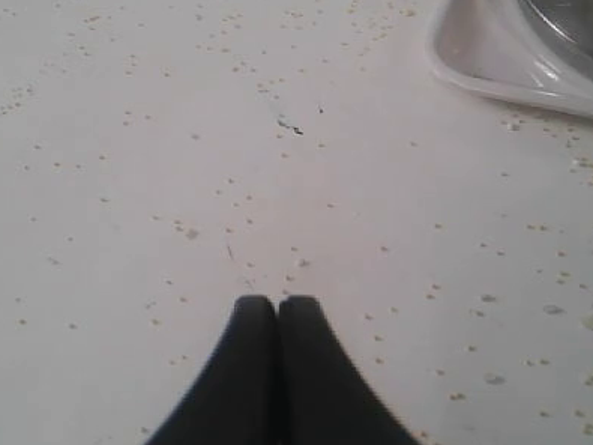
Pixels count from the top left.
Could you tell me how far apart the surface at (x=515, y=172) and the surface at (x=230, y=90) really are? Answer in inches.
5.2 in
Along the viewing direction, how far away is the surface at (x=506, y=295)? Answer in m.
0.267 m
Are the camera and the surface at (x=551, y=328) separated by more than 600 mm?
No
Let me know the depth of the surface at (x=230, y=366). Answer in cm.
9.4 cm
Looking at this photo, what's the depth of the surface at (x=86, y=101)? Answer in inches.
13.5 in
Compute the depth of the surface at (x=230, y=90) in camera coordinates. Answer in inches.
13.4 in
